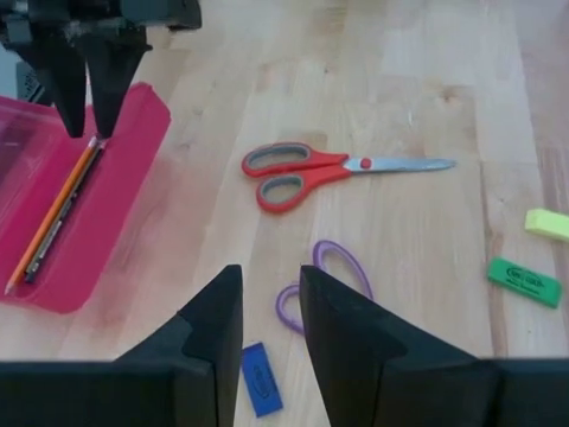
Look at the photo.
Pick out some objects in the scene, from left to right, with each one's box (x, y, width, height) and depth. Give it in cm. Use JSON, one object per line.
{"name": "orange pencil", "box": [5, 136, 93, 159], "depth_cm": 40.6}
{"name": "black pen", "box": [24, 142, 80, 141], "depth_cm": 34.9}
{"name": "blue eraser", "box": [242, 343, 41, 75], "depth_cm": 27.6}
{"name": "red scissors", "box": [242, 142, 213, 72], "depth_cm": 36.4}
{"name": "purple scissors", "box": [275, 240, 98, 94], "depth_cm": 32.4}
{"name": "green eraser", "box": [487, 257, 75, 51], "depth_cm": 27.7}

